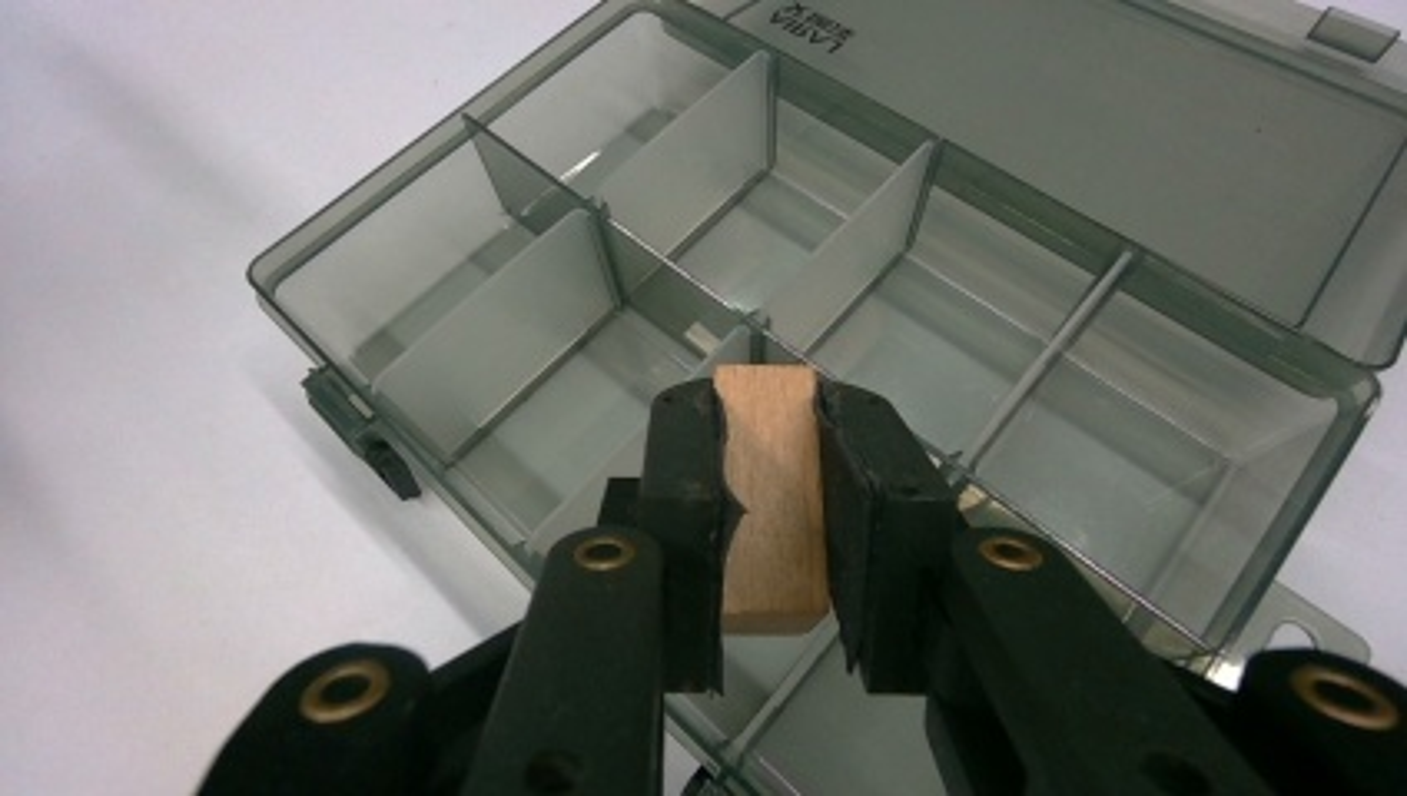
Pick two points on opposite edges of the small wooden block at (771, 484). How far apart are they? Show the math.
Actual span ~ 3.4 cm
Edge pixels: (767, 367), (778, 636)
Apparent span = sqrt((778 - 767)**2 + (636 - 367)**2) = 269 px
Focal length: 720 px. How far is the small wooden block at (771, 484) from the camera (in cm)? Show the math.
Depth = focal length * actual span / apparent span = 720 * 3.4 / 269 = 9.1 cm
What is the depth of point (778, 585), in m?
0.09
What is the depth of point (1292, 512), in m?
0.12
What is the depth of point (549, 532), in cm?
11.3
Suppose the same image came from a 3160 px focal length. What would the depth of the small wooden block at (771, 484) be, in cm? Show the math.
Depth = focal length * actual span / apparent span = 3160 * 3.4 / 269 = 39.9 cm
